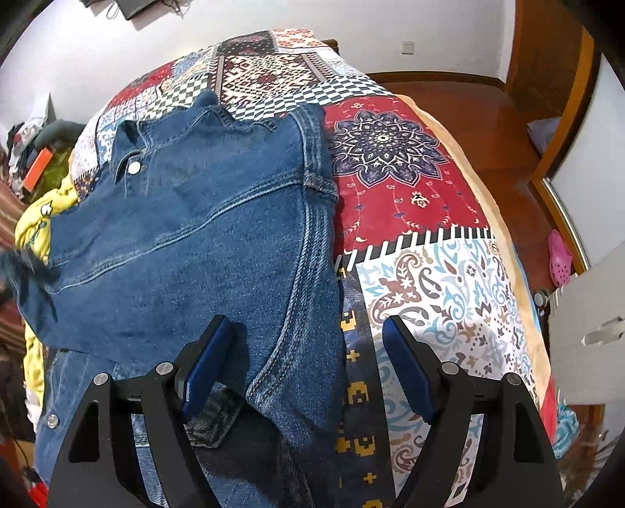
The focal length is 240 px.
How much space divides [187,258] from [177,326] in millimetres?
47

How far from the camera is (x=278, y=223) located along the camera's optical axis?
0.148 metres

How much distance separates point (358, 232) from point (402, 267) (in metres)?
0.037

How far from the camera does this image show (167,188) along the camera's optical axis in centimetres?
21.4

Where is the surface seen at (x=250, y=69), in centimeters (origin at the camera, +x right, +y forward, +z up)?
(-11.0, 37.1, 38.8)

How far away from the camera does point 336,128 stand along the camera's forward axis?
0.716 feet

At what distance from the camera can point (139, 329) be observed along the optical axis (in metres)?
0.136

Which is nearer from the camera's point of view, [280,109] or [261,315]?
[261,315]

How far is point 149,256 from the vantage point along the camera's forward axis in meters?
0.167

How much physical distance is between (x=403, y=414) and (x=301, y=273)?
0.095m

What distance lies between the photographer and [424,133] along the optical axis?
195 millimetres

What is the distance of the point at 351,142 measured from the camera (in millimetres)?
198

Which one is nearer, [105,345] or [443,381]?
[443,381]

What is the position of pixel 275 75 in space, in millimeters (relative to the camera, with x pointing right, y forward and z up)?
(-56, 358, 349)

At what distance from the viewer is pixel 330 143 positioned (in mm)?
206

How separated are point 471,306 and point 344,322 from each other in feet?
0.257

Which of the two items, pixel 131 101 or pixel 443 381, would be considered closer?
pixel 443 381

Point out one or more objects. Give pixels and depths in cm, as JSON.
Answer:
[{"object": "bed", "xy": [406, 188], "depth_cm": 16.1}]
